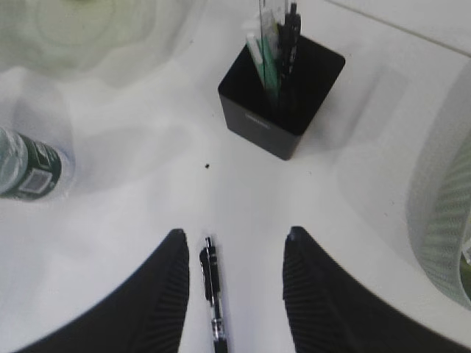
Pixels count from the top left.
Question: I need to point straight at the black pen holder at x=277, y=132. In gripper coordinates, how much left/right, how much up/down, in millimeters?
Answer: 37mm to the right, then 20mm down

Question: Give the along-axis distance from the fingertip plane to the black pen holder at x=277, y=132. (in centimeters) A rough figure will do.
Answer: about 16cm

